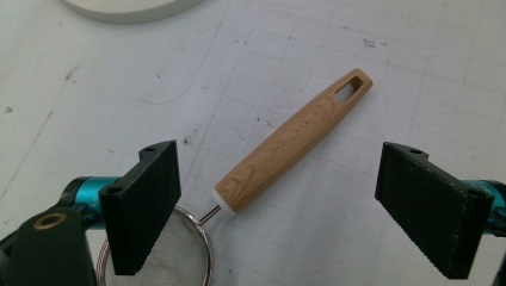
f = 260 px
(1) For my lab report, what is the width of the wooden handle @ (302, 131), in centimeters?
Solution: 2.1 centimeters.
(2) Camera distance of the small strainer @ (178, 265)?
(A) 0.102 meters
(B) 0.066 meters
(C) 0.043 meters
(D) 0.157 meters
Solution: (D) 0.157 meters
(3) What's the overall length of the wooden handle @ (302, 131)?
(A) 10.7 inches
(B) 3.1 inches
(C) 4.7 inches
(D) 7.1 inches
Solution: (C) 4.7 inches
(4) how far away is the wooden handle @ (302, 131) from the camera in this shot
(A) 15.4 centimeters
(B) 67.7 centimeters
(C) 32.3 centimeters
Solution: (A) 15.4 centimeters
